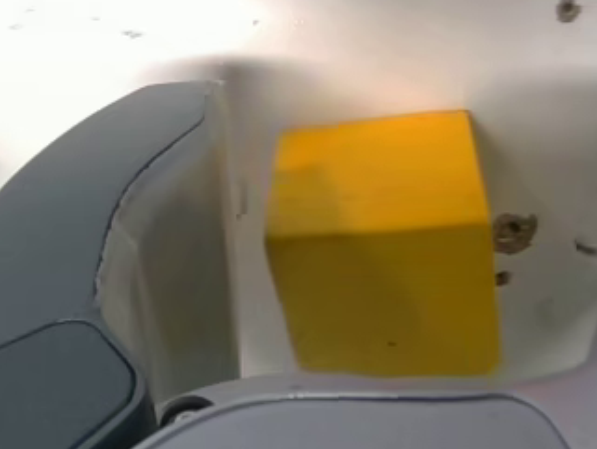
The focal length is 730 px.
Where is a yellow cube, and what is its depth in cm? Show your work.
Location: (378, 202)
Edges: (270, 261), (489, 240)
Size in pixels = sqrt((489 - 270)^2 + (261 - 240)^2) = 220 px
Physical size: about 3.8 cm
Distance from the camera = focal length * physical size / size in pixels = 730 * 3.8 / 220 = 12.6 cm
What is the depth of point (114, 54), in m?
0.164
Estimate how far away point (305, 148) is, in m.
0.156
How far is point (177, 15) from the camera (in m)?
0.156
